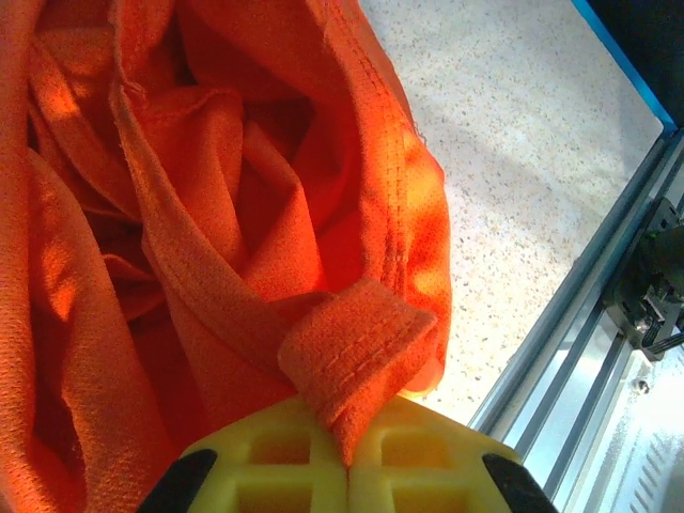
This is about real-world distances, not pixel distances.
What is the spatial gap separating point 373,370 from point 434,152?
26.0 centimetres

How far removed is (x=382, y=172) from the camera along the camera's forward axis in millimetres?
114

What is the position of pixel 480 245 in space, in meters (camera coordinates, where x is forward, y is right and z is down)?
(0.290, 0.097, -0.007)

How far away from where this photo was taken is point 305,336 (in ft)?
0.23

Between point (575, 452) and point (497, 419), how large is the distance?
2.70 inches

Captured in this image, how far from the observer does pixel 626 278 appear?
351 mm

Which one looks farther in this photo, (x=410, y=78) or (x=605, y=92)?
(x=605, y=92)

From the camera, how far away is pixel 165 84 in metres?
0.17

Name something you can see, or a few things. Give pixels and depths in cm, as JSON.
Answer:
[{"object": "ribbed aluminium rail", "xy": [568, 353], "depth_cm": 29.6}]

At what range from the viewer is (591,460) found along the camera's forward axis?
0.27m

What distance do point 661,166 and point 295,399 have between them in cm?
57.2

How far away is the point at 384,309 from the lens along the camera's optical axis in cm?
7.2

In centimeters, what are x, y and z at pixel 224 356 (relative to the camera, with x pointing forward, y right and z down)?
(9.8, -2.8, 2.4)

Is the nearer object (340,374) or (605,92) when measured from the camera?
(340,374)

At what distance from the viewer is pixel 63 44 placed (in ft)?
0.47

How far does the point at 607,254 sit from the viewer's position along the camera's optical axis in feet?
1.19

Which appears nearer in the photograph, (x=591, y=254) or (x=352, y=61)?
(x=352, y=61)

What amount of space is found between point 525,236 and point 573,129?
173 millimetres
